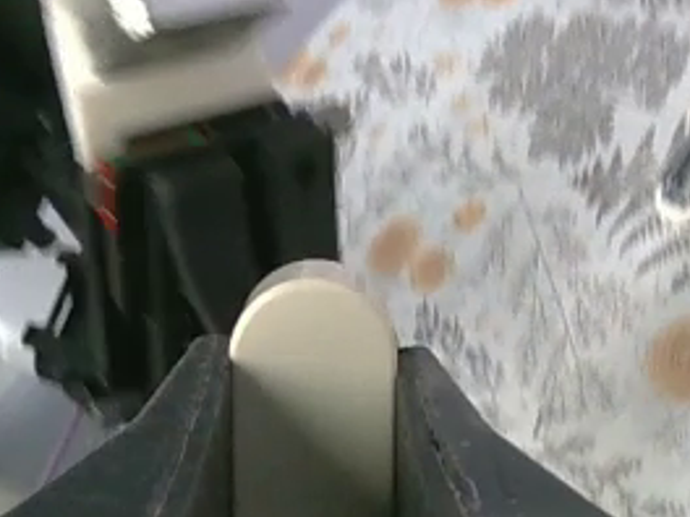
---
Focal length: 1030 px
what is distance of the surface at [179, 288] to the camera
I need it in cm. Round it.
roughly 27 cm
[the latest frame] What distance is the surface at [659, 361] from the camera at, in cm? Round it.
roughly 47 cm
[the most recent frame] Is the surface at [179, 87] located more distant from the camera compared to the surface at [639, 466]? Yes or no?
no
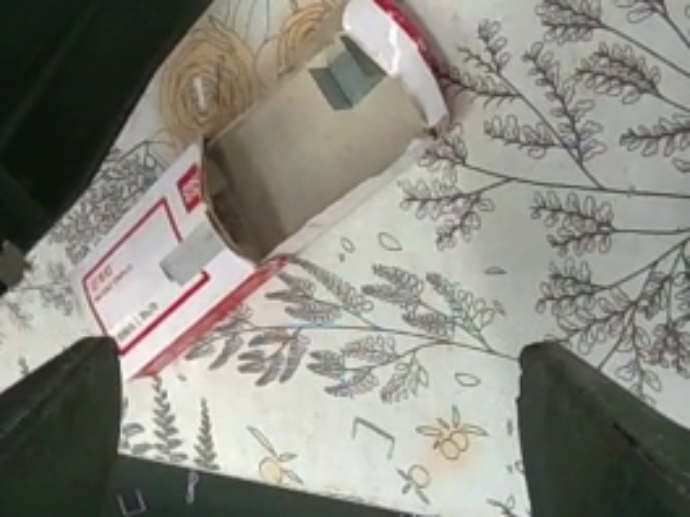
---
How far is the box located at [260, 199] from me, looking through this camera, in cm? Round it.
roughly 25 cm
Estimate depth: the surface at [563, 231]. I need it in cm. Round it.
roughly 21 cm
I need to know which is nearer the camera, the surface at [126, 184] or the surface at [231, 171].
the surface at [231, 171]
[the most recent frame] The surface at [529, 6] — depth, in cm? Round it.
roughly 21 cm
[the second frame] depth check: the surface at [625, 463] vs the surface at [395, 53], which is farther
the surface at [395, 53]
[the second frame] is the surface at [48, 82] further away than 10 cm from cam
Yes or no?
yes
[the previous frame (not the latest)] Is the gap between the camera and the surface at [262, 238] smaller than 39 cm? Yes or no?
yes
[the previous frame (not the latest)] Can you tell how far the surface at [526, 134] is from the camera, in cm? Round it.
roughly 60 cm
